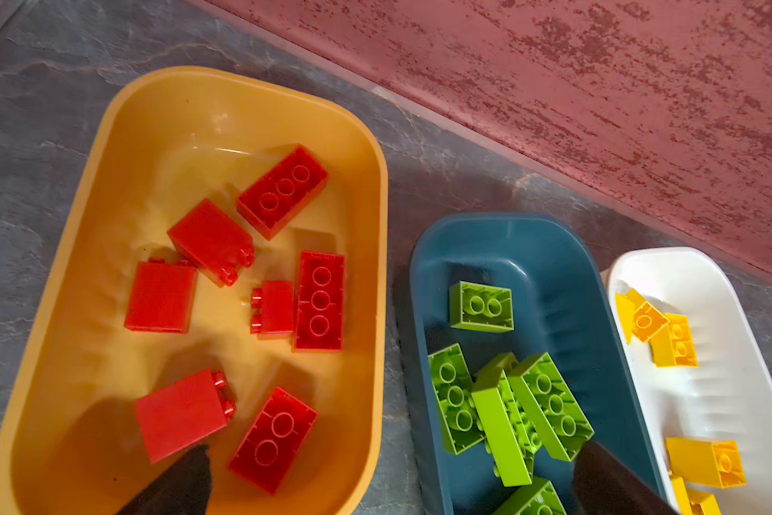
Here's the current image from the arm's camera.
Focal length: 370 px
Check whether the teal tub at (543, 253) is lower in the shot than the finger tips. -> No.
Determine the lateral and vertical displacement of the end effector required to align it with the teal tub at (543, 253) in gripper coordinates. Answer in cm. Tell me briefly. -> It's 13.2 centimetres right and 5.4 centimetres down.
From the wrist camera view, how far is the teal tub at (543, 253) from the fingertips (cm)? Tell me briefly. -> Looks like 26.3 centimetres.
